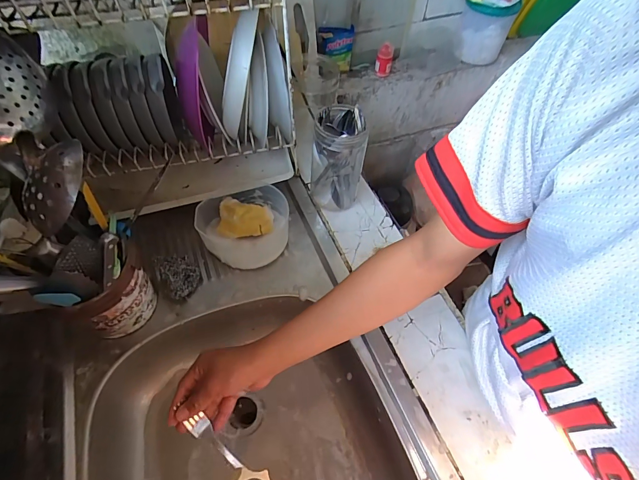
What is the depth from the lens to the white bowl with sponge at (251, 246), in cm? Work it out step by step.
Edge pixels: (194, 225), (288, 225)
Real size across the view ≈ 16.5 cm
Size in the image = 288 - 194 = 94 px
Focal length ≈ 350 px
Depth = focal length × real size / size in the image = 350 × 16.5 / 94 = 61.4 cm
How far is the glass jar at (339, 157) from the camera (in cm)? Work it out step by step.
Edge pixels: (341, 104), (334, 210)
Real size across the view ≈ 18.6 cm
Size in the image = √((341 - 334)² + (210 - 104)²) = 106 px
Depth = focal length × real size / size in the image = 350 × 18.6 / 106 = 61.4 cm
